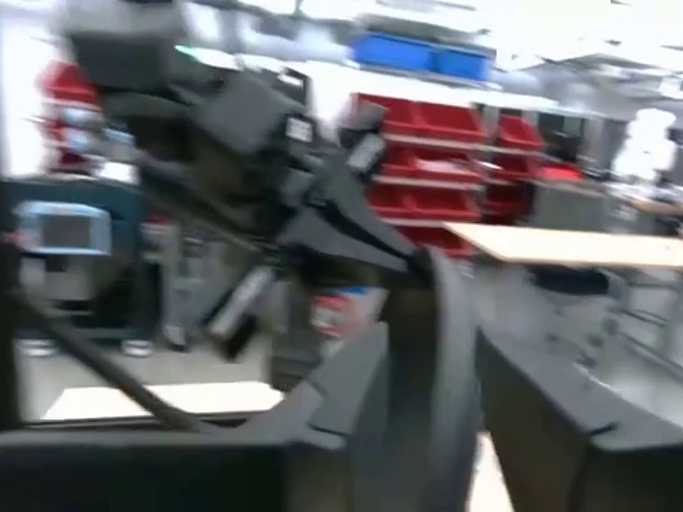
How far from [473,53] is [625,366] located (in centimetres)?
247.5

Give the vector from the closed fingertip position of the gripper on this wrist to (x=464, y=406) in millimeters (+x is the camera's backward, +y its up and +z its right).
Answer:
(-47, -33, 22)

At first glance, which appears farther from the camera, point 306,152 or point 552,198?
point 552,198

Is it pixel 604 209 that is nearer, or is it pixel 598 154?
pixel 604 209

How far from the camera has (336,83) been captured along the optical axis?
3538 mm

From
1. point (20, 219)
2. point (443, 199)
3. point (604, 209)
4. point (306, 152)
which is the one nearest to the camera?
point (306, 152)

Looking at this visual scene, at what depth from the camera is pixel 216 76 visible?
27.5 centimetres

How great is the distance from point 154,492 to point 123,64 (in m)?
0.276

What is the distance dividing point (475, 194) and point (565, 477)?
3866mm

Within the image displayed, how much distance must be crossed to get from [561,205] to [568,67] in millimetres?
1686

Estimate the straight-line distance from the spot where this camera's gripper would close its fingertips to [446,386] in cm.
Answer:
6.0

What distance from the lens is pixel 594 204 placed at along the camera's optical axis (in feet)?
10.142

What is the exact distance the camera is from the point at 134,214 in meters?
2.279

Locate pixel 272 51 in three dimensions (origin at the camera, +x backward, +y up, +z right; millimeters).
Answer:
(-3988, 1739, -577)

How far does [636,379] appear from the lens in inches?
100.11

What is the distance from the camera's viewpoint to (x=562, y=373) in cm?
7.2

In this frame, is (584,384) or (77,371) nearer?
(584,384)

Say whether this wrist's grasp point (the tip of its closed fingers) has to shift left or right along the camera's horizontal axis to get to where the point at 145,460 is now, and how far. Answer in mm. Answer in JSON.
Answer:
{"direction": "left", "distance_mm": 35}

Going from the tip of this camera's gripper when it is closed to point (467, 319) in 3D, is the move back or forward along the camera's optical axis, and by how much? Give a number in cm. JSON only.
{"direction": "forward", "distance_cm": 7.8}

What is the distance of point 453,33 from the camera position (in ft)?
12.228

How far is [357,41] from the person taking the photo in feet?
10.816

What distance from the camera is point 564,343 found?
2896mm

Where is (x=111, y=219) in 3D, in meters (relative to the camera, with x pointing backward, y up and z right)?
(-2.276, 0.171, -1.076)

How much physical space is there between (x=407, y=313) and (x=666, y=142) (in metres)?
3.495

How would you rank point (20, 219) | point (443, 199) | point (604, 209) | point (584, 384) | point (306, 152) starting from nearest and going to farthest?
point (584, 384) < point (306, 152) < point (20, 219) < point (604, 209) < point (443, 199)

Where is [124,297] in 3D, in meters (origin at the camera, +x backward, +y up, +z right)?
(-2.493, -0.218, -1.116)

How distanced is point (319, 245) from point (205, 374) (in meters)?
2.184
